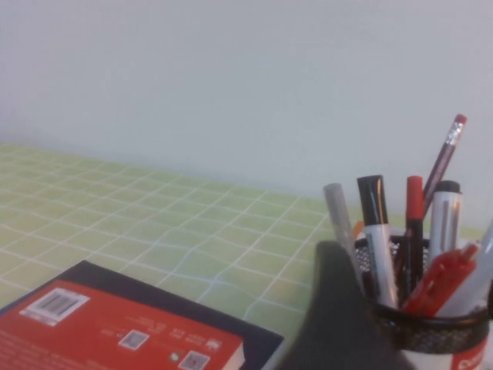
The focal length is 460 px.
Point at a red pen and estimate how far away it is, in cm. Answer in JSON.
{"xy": [452, 266], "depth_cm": 21.0}
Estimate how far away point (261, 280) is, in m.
0.445
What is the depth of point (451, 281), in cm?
21.4
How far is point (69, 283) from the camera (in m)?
0.398
